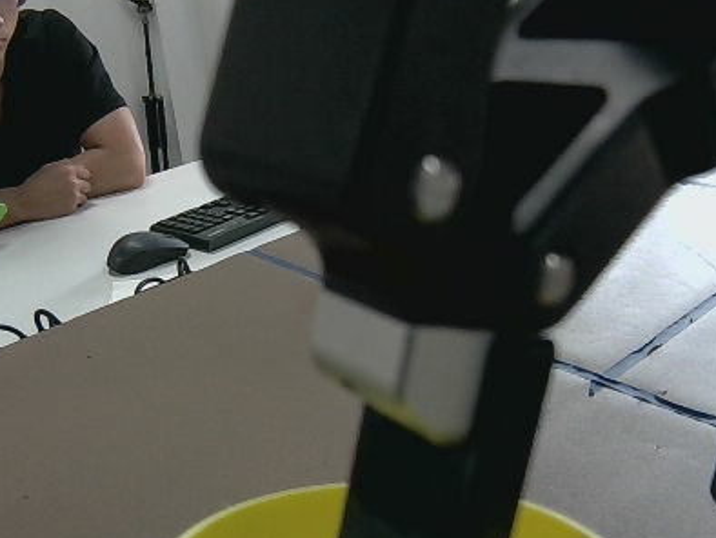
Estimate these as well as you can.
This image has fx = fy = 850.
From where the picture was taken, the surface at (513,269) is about 10 cm away.
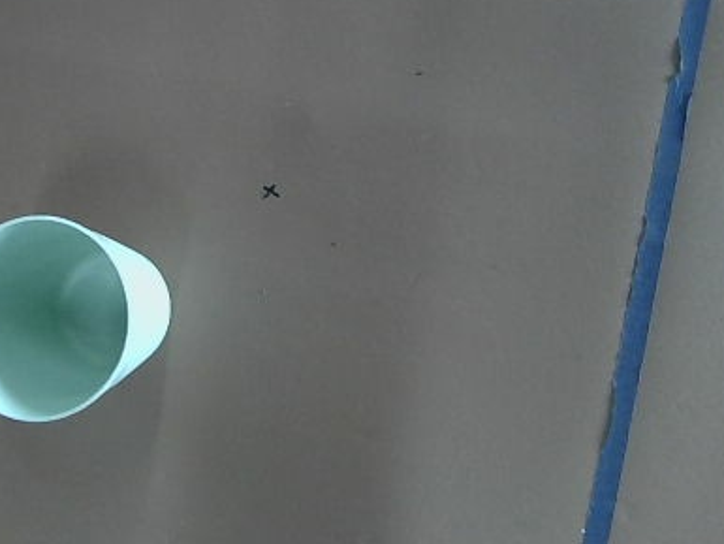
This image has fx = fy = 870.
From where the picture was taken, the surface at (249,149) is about 39 cm away.
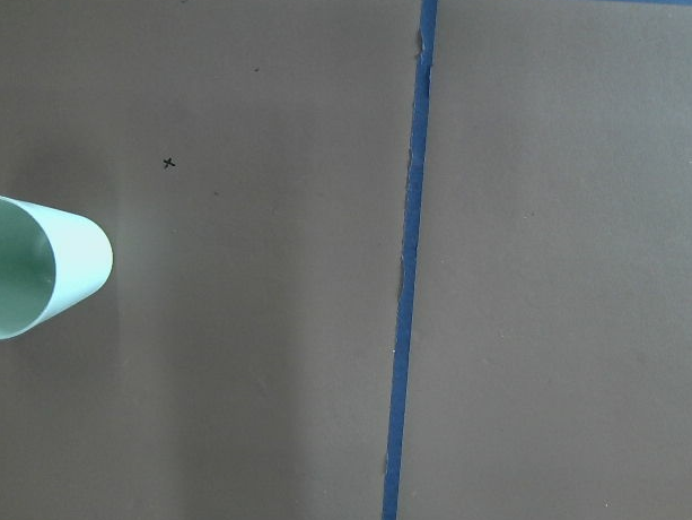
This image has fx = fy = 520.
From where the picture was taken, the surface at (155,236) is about 35 cm away.
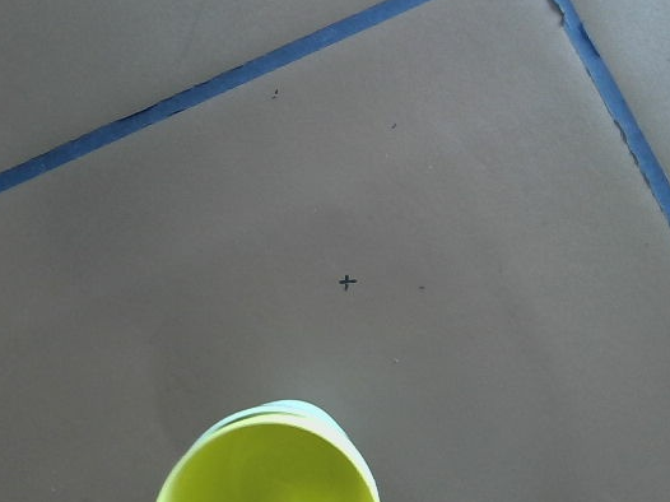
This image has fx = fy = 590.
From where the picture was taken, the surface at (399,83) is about 31 cm away.
